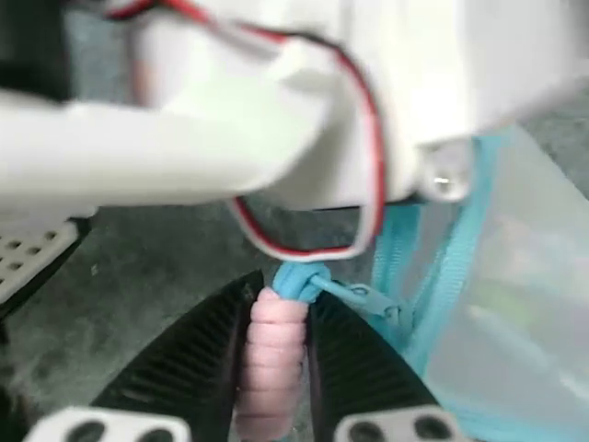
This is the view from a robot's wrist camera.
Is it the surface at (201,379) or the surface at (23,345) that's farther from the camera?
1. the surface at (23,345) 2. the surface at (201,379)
1. the surface at (23,345)
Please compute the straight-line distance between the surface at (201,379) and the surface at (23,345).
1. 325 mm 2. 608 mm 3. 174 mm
3. 174 mm
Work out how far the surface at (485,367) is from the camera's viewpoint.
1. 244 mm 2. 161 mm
1. 244 mm
